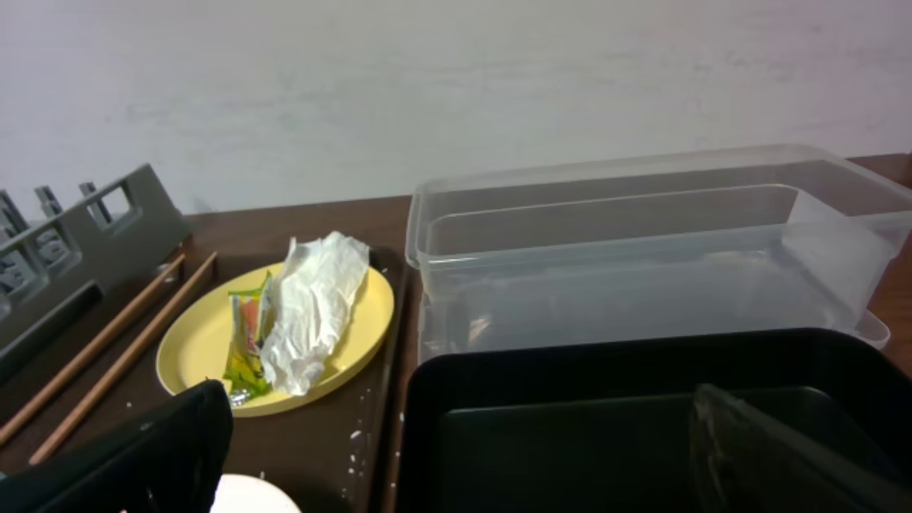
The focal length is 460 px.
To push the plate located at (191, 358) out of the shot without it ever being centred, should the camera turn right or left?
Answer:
Right
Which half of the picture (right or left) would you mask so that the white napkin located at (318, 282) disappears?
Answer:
Left
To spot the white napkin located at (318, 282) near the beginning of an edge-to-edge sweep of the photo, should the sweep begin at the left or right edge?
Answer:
Left
